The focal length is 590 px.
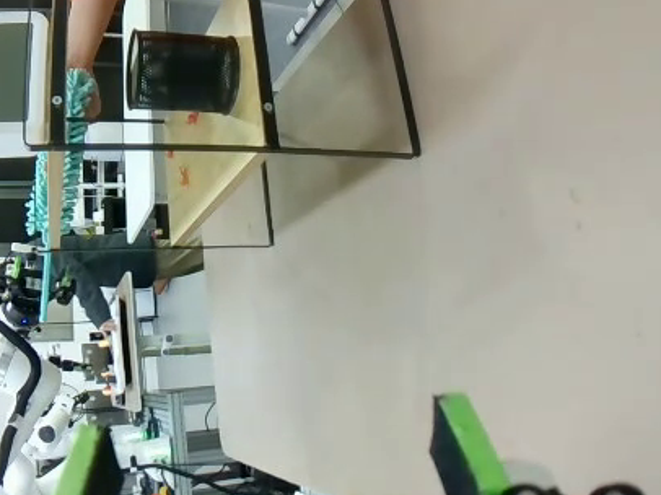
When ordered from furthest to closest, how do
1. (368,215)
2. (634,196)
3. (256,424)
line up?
(256,424) > (368,215) > (634,196)

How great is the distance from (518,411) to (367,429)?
0.255 metres

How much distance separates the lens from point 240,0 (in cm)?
51.9

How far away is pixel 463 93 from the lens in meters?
0.498

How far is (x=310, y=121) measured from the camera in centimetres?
77.0

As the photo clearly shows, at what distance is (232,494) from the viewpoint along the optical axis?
2482mm

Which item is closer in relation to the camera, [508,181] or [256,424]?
[508,181]

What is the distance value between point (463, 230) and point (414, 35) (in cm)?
20.2

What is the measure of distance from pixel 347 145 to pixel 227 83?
18.4 centimetres

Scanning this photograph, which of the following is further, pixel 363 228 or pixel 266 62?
pixel 363 228

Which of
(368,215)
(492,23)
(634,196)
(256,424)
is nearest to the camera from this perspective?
(634,196)

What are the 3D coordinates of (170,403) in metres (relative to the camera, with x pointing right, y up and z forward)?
(-0.668, -0.663, 2.348)

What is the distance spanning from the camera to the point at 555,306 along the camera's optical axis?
0.413 metres

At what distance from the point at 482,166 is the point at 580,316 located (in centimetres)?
15.5

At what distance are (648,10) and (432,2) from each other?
245 millimetres

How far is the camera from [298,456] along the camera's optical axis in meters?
0.834

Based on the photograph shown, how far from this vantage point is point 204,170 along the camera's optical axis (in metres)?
0.657

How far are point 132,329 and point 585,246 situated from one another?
217.2cm

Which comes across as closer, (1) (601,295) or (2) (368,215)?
(1) (601,295)

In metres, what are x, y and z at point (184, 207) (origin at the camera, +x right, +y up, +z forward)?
(-0.189, 0.052, 0.743)

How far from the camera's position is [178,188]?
776 mm

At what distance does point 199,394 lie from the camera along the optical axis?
7.951 feet

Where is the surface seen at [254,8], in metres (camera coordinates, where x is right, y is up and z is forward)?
(-0.065, 0.217, 0.498)
